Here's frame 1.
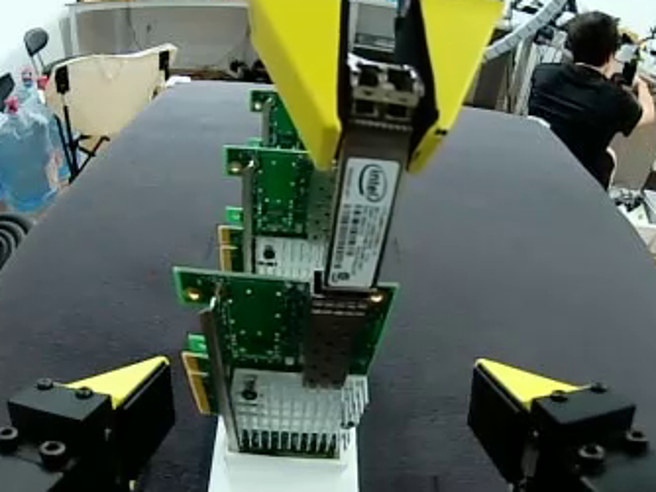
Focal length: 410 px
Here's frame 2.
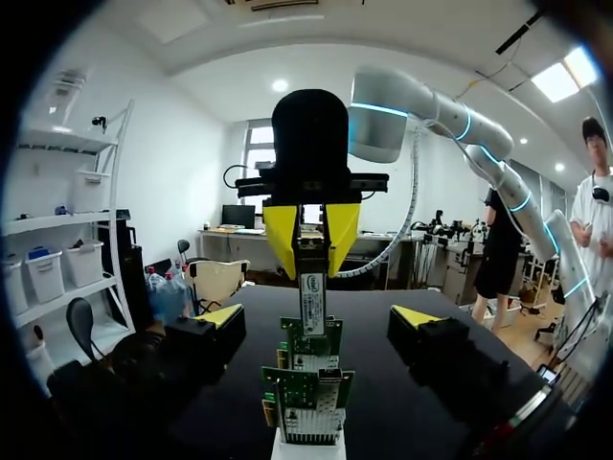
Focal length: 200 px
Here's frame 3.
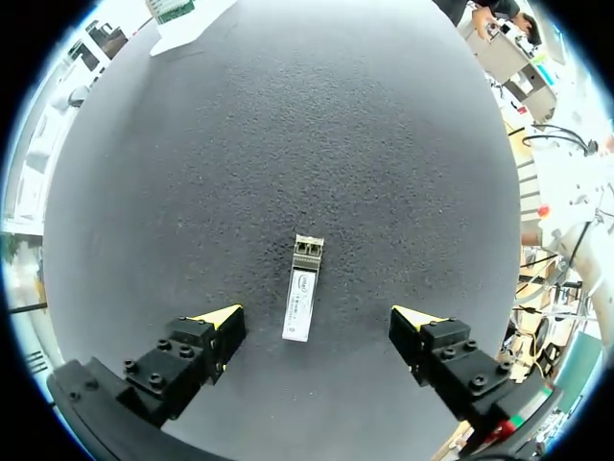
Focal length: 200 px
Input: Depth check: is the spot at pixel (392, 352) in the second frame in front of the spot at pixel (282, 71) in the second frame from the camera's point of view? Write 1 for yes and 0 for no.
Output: 1
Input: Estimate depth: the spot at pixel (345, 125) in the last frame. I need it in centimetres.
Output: 11.2
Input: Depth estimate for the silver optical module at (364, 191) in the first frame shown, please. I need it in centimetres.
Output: 9.2
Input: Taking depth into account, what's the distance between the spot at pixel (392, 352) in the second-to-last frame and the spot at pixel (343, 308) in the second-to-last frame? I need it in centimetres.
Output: 21.8
